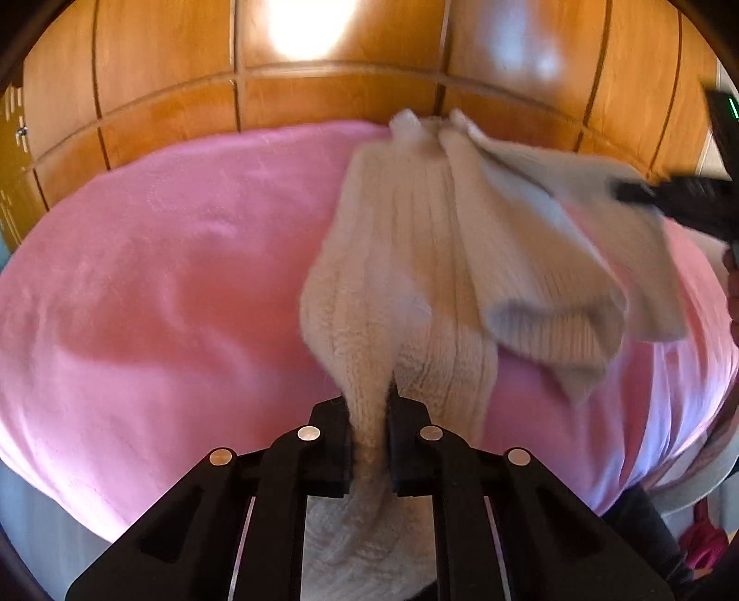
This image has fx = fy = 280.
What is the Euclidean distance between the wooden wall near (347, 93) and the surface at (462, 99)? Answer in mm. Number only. 233
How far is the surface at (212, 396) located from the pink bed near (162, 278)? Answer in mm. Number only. 127
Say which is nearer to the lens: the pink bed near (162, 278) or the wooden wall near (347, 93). pink bed
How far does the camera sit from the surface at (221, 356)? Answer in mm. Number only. 164
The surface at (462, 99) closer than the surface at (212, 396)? No
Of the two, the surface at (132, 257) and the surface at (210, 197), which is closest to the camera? surface at (132, 257)
